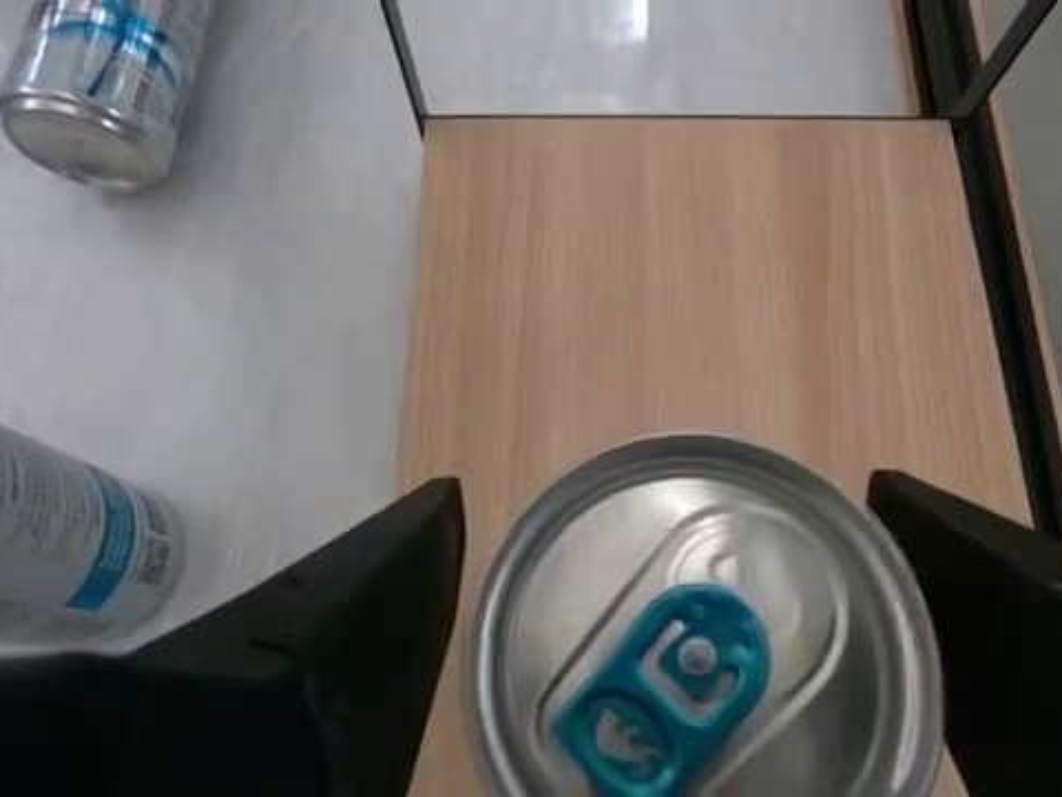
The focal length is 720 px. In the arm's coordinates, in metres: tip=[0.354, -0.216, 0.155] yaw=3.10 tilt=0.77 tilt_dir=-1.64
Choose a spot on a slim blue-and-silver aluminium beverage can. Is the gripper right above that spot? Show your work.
Slim blue-and-silver aluminium beverage can: at (98, 78)
Spot straight below the gripper: (662, 519)
Offset right in the image ≈ -0.193 m
Offset up in the image ≈ 0.188 m
Image right, in the arm's axes = (cos(yaw), sin(yaw)) = (cos(3.10), sin(3.10)) = (-0.999, 0.042)
Image up, in the arm's axes = (-sin(yaw), cos(yaw)) = (-0.042, -0.999)
Move = offset right × image right + offset up × image up = -0.193 × (-0.999, 0.042) + 0.188 × (-0.042, -0.999) = (0.185, -0.196) m
New position = tip + move = (0.354, -0.216) + (0.185, -0.196) = (0.539, -0.412) m
Distance to move = √(0.185² + (-0.196)²) = 0.270 m
Lined up (within 0.02 m)? 0.270 ≥ 0.02, so no
